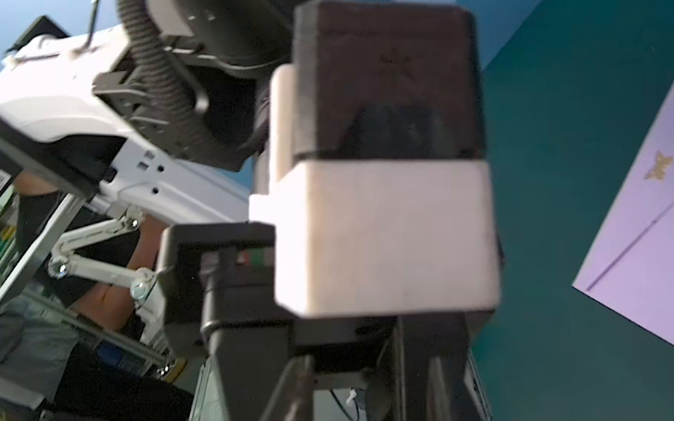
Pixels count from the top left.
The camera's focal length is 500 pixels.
Q: Is the camera more than 1400 mm away from point <39, 4>? True or false?
A: False.
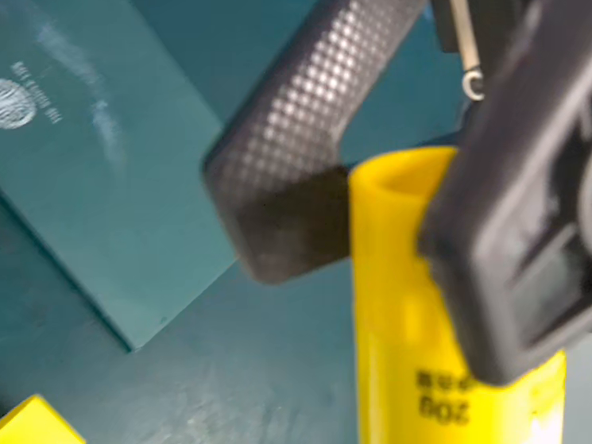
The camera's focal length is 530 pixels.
Q: Is the camera more than 100 mm away from point <121, 83>? True or false?
A: True.
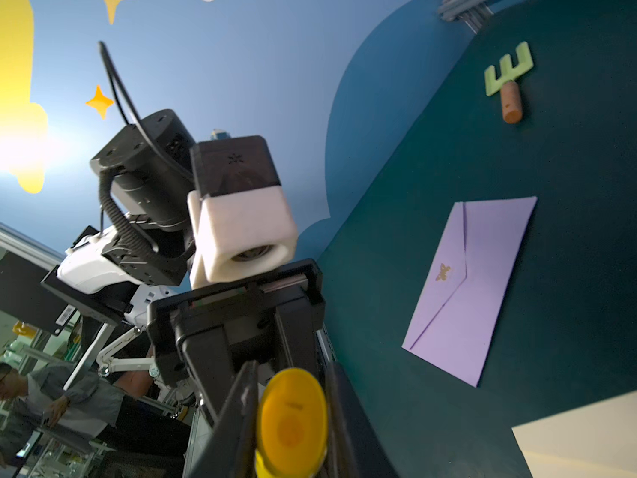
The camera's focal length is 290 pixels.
Q: Is the camera more than 800 mm away from point <448, 402>? True or false?
A: False.
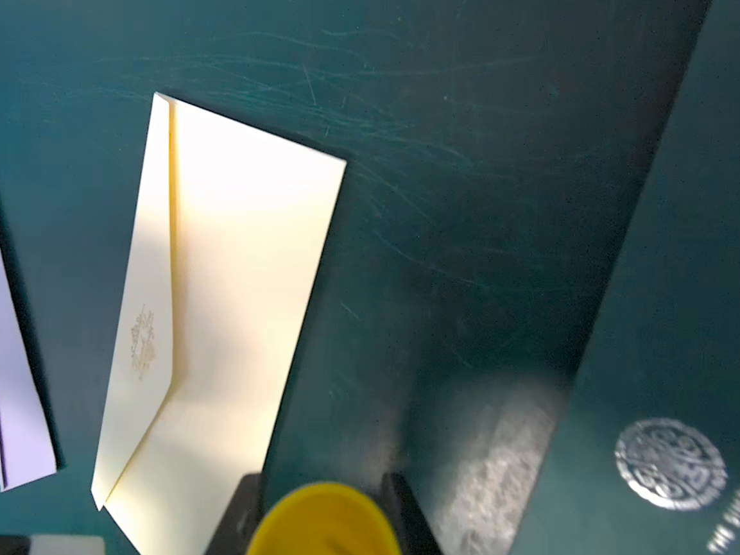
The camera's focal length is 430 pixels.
Q: Is the camera more than 200 mm away from point <392, 90>? True or false?
A: False.
